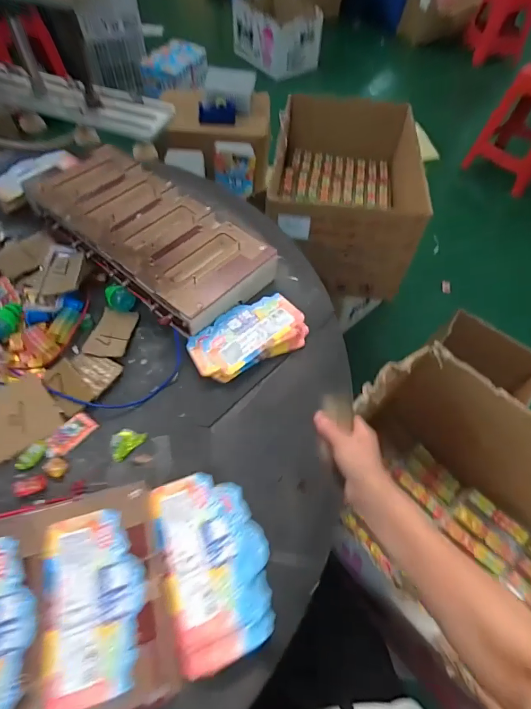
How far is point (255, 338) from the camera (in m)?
0.54
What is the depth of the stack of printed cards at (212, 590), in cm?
39.6
